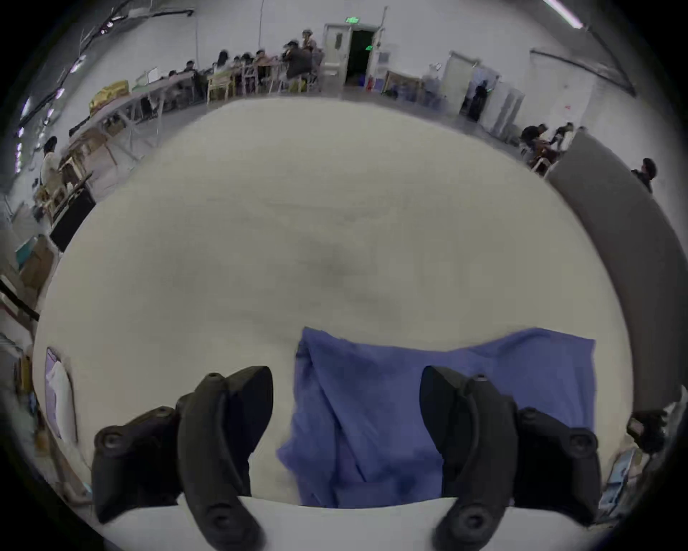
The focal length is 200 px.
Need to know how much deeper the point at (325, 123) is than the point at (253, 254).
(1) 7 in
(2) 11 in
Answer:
2
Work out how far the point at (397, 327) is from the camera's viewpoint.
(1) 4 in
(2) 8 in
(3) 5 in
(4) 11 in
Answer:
2
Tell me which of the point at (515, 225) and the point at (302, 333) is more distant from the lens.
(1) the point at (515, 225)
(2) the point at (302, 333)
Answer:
1
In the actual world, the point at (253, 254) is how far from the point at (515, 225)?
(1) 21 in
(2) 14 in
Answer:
1
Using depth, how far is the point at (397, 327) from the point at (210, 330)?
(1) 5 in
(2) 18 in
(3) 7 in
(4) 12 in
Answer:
3
